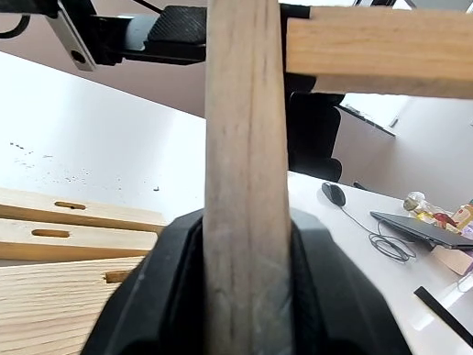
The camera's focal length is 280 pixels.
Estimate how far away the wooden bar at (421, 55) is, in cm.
10.2
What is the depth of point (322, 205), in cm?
74.1
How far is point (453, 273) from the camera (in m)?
0.77
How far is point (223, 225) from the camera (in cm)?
7.6
